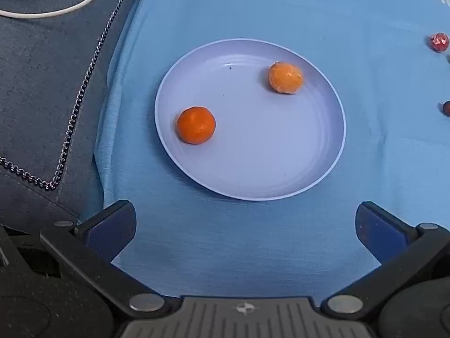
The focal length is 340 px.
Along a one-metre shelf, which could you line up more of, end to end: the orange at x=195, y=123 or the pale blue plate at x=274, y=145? the orange
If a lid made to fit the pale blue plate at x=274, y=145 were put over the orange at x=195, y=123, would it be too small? no
